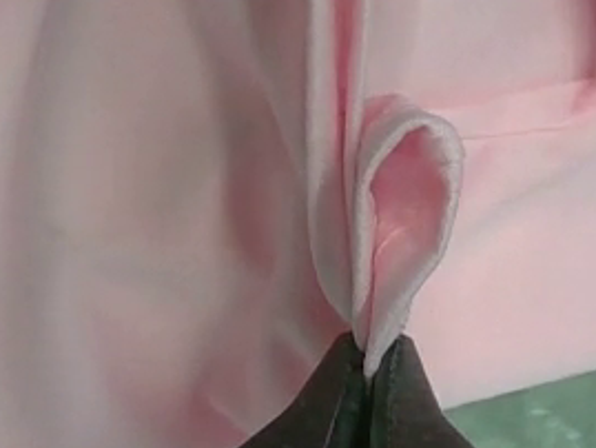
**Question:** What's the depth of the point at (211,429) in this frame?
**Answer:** 210 mm

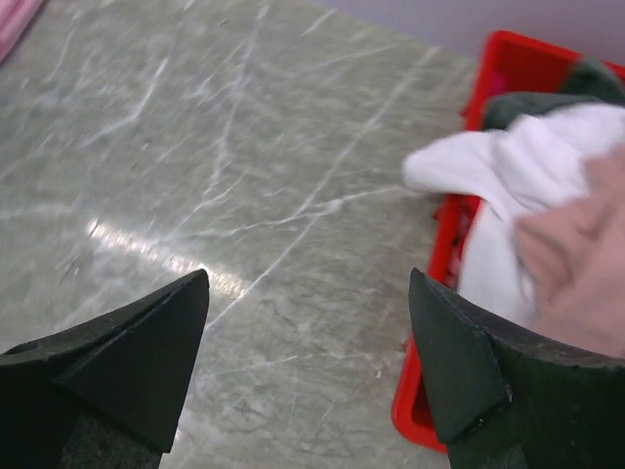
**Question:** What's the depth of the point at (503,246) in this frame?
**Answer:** 286 mm

